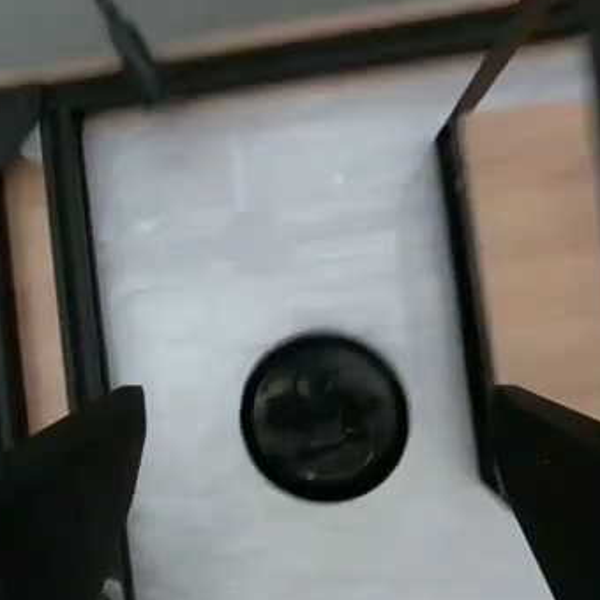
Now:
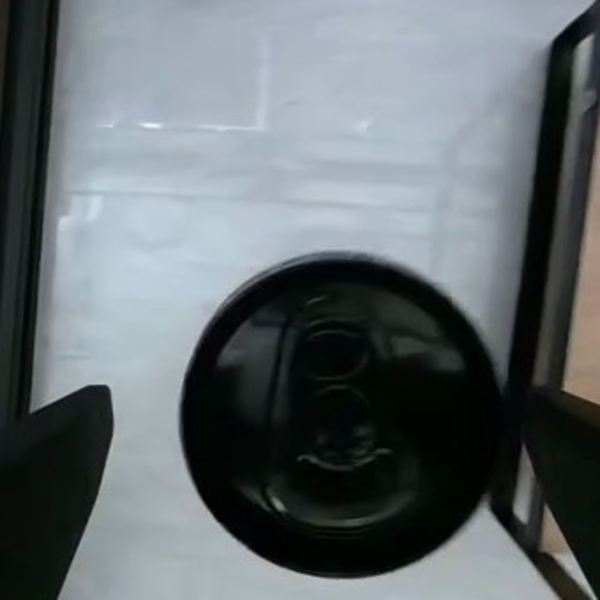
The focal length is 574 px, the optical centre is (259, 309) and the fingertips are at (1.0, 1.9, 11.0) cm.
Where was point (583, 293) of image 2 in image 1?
[492, 308]
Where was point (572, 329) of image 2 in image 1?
[492, 334]
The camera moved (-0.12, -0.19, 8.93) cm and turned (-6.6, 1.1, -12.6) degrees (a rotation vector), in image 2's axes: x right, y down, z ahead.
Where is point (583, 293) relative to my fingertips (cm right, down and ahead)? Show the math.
In image 1: (492, 308)
Lens distortion: small
With the camera's turn undone = (492, 308) rotated by (6.6, -1.1, 12.6) degrees = (482, 292)
Shift in x = 482 - 583 = -101 px
Pixels from centre = 482 - 259 = 223 px
Depth = (focal length × move right - pixels from centre × move ahead) / shift = (574 × (-0.12) - 223 × 8.93) / (-101) = (-68.88 - 1991.39) / (-101) = -2060.27 / (-101) = 20.4 cm
Right of the camera = (x - centre x) × depth / focal length = (583 - 259) × 20.4 / 574 = 11.5 cm
Down from the camera = (y - centre y) × depth / focal length = (293 - 309) × 20.4 / 574 = -0.6 cm
From the fingertips = (right, down, depth) - fingertips = (11.5, -0.6, 20.4) - (1.0, 1.9, 11.0) = (10.5, -2.5, 9.4) cm
Is that point where the fingertips would close? no
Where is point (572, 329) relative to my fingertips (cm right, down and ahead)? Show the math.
In image 1: (492, 334)
Lens distortion: small
With the camera's turn undone = (492, 334) rotated by (6.6, -1.1, 12.6) degrees = (475, 317)
Shift in x = 475 - 572 = -97 px
Pixels from centre = 475 - 259 = 216 px
Depth = (focal length × move right - pixels from centre × move ahead) / shift = (574 × (-0.12) - 216 × 8.93) / (-97) = (-68.88 - 1928.88) / (-97) = -1997.76 / (-97) = 20.6 cm
Right of the camera ≈ 11.4 cm
Down from the camera ≈ 0.7 cm
From the fingertips = (right, down, depth) - fingertips = (11.4, 0.7, 20.6) - (1.0, 1.9, 11.0) = (10.4, -1.2, 9.6) cm
Is that point where the fingertips would close? no
